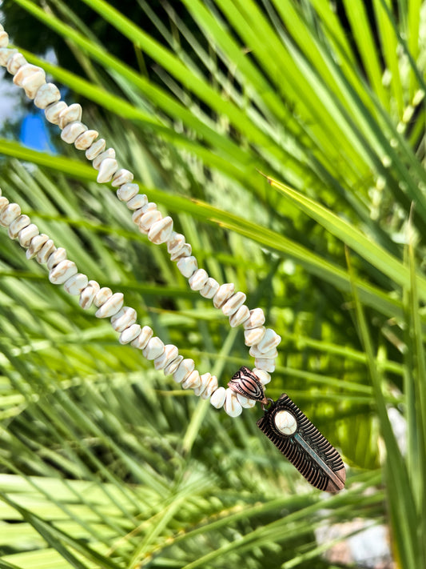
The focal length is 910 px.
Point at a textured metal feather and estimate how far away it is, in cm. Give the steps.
Position in the image: (304, 446)
Edges: (270, 406), (341, 489)
Apparent size = √((341 - 270)² + (489 - 406)²) = 109 px
Actual size ≈ 4.0 cm
Depth = focal length · actual size / apparent size = 910 · 4.0 / 109 = 33.4 cm
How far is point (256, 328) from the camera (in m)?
0.342
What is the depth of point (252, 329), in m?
0.342
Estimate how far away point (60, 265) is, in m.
0.335
